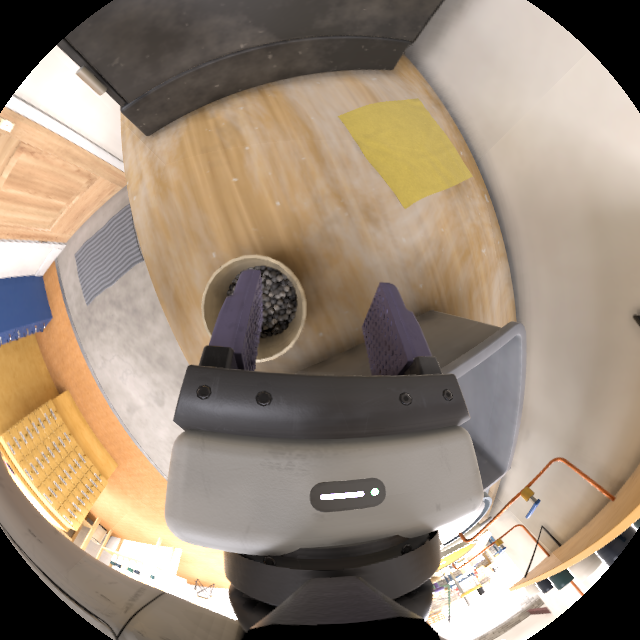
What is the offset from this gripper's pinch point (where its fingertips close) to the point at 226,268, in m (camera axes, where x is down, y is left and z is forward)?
(-0.041, 0.093, 0.084)

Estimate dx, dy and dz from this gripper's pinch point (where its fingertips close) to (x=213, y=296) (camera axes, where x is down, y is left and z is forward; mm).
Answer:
(-15, 117, 104)

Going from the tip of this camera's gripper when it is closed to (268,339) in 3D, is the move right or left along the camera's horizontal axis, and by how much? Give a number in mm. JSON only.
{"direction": "left", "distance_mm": 65}

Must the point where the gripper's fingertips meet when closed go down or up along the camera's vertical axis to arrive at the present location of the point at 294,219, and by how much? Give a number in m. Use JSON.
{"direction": "up", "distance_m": 0.131}

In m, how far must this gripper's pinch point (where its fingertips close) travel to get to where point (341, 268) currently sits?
0.204

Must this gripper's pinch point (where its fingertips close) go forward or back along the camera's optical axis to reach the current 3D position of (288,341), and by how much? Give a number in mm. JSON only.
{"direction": "forward", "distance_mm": 110}

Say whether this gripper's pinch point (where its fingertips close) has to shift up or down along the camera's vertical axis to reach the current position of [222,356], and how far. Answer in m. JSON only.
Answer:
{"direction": "down", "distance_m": 0.023}

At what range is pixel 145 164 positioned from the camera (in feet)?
0.800

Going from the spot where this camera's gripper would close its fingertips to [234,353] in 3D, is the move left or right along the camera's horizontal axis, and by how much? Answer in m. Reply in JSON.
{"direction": "left", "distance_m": 0.029}

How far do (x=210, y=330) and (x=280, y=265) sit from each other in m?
0.098

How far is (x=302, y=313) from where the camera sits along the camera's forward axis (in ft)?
0.746

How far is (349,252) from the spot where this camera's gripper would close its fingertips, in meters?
0.212

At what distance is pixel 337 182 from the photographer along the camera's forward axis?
0.297m

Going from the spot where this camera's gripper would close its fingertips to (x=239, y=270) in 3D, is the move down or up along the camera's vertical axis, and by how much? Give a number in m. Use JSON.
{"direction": "up", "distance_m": 0.050}

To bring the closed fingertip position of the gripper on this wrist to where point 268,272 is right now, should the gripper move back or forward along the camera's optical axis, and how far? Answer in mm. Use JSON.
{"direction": "forward", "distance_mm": 150}

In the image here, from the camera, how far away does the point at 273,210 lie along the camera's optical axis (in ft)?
0.966

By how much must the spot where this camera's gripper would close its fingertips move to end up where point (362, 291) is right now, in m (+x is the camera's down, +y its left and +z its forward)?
(-0.031, -0.064, 0.201)

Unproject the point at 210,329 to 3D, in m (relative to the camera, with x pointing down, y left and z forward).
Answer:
(0.010, 0.114, 0.220)

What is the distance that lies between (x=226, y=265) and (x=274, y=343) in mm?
110

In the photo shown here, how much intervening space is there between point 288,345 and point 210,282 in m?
0.102
